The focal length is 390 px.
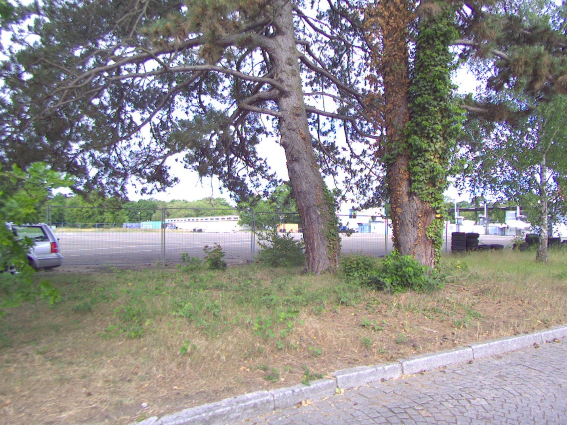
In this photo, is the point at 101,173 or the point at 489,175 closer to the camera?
the point at 101,173

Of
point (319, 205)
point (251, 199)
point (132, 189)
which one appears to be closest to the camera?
point (319, 205)

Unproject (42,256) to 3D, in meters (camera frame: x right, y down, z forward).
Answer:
(-6.10, 1.06, 9.68)

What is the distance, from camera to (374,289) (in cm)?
717

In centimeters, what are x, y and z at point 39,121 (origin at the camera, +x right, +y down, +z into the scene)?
(-451, -160, 710)

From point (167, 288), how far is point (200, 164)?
9118 mm

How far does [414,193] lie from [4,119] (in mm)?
7259

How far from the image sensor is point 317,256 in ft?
29.3

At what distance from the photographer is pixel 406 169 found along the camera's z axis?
7800 mm

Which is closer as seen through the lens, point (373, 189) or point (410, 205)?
point (410, 205)

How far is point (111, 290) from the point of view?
23.0 feet

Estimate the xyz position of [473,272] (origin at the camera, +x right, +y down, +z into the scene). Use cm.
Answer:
(452, 138, 941)

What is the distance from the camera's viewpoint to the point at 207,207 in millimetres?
14235

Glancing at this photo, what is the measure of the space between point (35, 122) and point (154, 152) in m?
6.57

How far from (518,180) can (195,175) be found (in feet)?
40.2

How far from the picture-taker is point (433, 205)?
738 cm

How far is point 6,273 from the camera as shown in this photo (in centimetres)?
395

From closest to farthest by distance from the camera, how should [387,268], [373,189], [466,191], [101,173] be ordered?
1. [387,268]
2. [101,173]
3. [373,189]
4. [466,191]

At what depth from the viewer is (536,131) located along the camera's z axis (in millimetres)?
14503

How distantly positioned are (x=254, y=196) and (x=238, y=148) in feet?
10.7

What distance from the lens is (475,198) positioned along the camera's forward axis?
16.1 metres

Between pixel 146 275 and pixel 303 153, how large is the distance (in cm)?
445

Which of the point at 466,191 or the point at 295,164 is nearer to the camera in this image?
the point at 295,164
